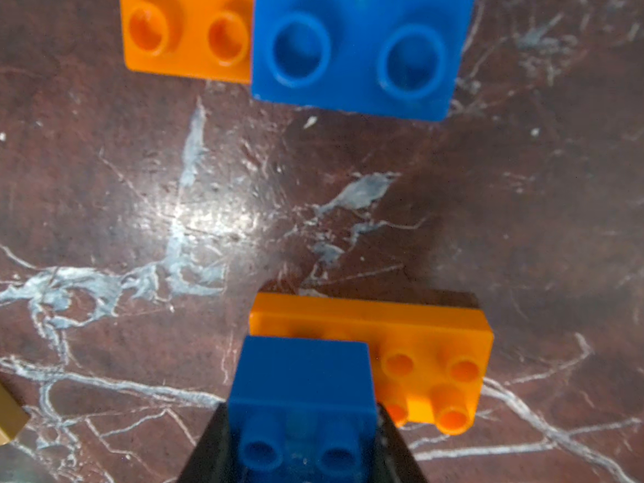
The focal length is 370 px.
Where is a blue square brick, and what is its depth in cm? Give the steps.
Pixel: (301, 394)
Endpoints: (231, 426), (373, 434)
Size in pixels = sqrt((373 - 231)^2 + (434 - 426)^2) = 142 px
Real size: about 3.1 cm
Distance from the camera = focal length * real size / size in pixels = 370 * 3.1 / 142 = 8.1 cm
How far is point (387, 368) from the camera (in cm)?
9.9
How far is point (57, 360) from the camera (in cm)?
13.0
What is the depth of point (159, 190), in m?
0.10
